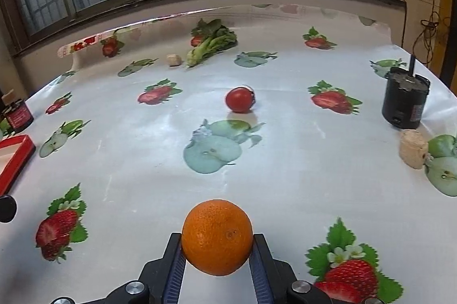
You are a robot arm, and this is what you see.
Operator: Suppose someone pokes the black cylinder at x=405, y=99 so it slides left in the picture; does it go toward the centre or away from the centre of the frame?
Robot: toward the centre
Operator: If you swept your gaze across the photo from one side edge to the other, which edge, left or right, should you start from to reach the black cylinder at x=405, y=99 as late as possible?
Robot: left
